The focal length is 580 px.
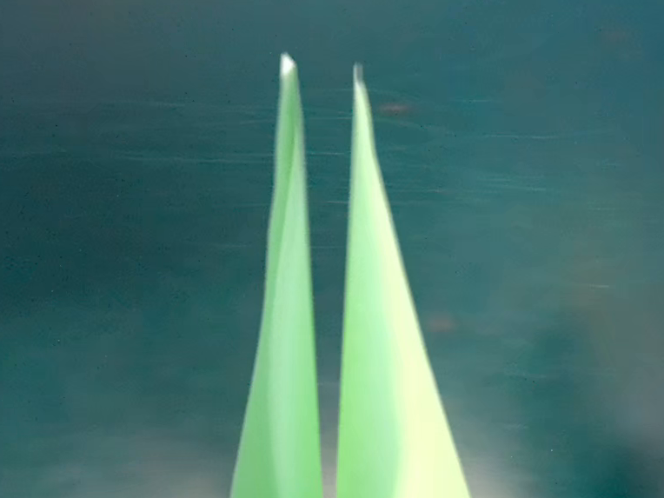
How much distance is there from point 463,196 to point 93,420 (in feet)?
0.501

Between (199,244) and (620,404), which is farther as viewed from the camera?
(620,404)

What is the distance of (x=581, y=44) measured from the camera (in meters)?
0.239

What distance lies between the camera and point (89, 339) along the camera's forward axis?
19.3cm

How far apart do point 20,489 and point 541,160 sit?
0.718ft

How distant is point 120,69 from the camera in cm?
19.7

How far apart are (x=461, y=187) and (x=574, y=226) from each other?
0.170 feet

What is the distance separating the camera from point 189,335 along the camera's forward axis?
20.1 centimetres

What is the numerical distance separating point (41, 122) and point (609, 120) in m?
0.215

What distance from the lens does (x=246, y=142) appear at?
206 millimetres

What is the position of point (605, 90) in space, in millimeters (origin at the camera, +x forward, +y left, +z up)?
(241, -112, 60)

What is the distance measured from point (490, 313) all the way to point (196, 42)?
0.143 meters

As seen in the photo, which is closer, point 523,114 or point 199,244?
point 199,244

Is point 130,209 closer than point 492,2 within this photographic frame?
Yes

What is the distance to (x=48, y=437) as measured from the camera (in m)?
0.190

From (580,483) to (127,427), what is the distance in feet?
0.588

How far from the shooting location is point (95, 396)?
0.634ft

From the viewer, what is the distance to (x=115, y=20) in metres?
0.197

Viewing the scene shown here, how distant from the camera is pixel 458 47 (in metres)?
0.226

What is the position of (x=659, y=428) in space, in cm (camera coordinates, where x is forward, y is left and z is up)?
(24.6, -13.9, -7.2)

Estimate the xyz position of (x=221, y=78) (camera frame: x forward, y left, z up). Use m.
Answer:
(0.205, 0.039, 0.055)
